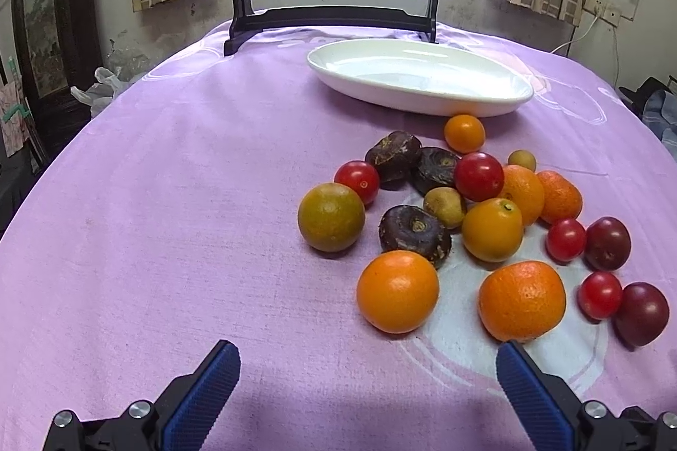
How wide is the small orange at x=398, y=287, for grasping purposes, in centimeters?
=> It's about 3.5 cm across.
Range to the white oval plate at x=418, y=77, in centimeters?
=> The camera is 34.2 cm from the white oval plate at x=418, y=77.
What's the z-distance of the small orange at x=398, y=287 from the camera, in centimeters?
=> 13.3 cm.
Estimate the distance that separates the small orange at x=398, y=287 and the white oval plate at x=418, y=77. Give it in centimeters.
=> I get 31.8 cm.
